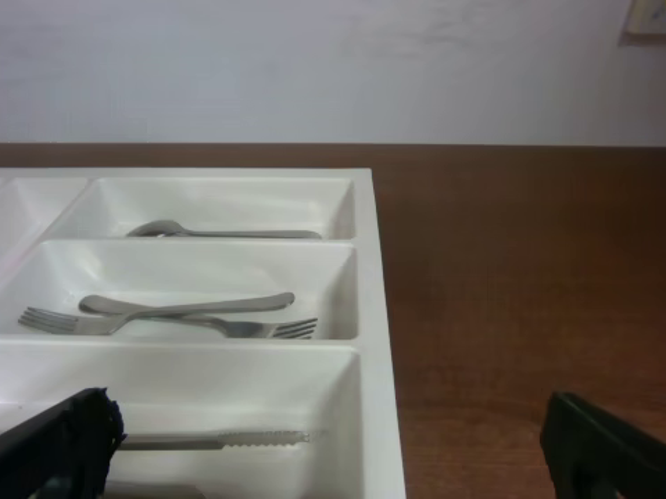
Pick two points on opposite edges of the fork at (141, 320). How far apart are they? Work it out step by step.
Real size ≈ 21.0 cm
Endpoints: (18, 318), (315, 324)
Apparent size = √((315 - 18)² + (324 - 318)²) = 297 px
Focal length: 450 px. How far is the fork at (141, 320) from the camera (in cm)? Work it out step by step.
Distance = focal length × real size / apparent size = 450 × 21.0 / 297 = 31.8 cm
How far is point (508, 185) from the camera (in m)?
0.512
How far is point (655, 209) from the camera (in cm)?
46.7
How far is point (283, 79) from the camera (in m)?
0.567
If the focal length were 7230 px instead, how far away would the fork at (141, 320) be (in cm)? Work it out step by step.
Distance = focal length × real size / apparent size = 7230 × 21.0 / 297 = 511.2 cm
